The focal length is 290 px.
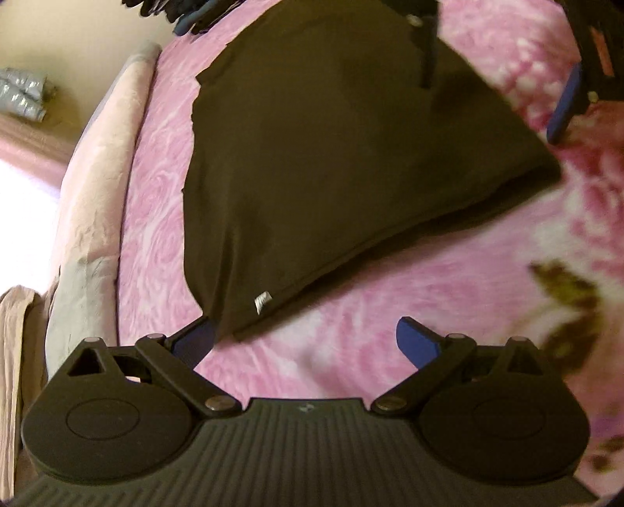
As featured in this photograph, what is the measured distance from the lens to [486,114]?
15.9 cm

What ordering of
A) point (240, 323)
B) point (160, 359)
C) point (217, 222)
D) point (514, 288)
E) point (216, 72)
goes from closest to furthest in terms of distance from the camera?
point (160, 359)
point (514, 288)
point (240, 323)
point (217, 222)
point (216, 72)

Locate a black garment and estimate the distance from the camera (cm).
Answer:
(343,155), 21.4 cm

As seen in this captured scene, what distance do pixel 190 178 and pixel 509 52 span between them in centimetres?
36.6

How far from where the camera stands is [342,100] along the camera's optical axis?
9.05 inches

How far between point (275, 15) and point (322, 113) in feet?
0.976

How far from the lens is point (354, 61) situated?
238mm

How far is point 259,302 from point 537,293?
0.618 ft

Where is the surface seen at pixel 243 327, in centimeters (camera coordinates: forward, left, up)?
(23.2, 5.8, -5.5)

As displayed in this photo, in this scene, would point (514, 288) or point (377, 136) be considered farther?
point (377, 136)

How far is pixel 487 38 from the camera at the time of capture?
17.0cm

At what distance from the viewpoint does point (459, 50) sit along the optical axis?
0.186m

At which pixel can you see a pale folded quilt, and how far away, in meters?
(93,187), 0.496 meters

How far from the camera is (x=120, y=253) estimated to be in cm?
47.2

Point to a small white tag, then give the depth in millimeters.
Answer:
(262, 302), 222 millimeters

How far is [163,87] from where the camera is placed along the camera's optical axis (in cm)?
70.5

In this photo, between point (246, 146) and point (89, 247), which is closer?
point (246, 146)

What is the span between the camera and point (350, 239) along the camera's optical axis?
0.627 ft

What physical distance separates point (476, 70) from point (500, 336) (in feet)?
0.636

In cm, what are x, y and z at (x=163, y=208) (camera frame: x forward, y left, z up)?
(40.3, 22.9, 7.6)

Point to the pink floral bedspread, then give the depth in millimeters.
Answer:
(390,304), 171 millimeters
